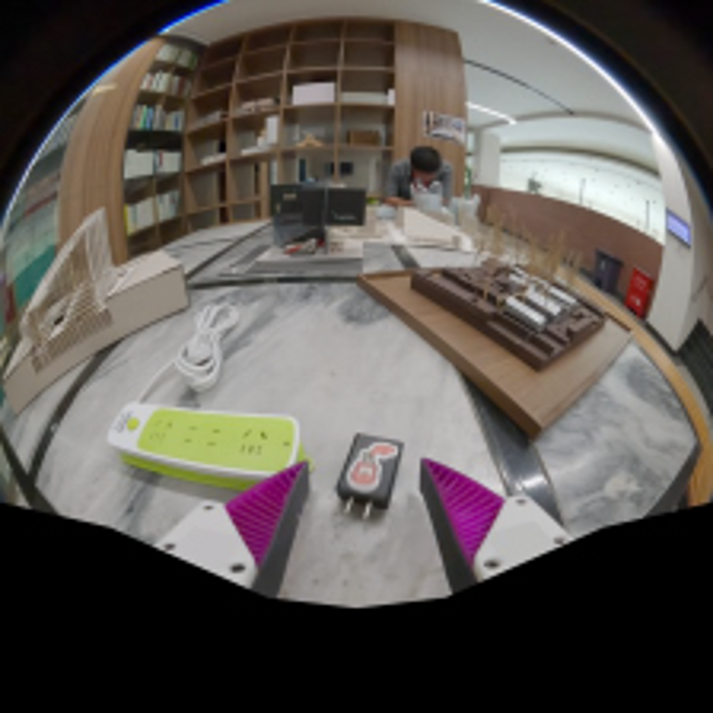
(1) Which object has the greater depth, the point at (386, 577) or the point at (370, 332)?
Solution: The point at (370, 332).
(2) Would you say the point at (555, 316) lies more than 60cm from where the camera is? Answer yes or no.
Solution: No.
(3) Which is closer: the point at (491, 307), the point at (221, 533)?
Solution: The point at (221, 533).
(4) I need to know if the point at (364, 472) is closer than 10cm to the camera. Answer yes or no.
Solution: No.
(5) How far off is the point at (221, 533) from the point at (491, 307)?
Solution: 44.7cm.
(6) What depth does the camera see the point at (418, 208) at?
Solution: 147.0cm.
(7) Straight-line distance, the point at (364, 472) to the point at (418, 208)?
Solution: 164.8cm.
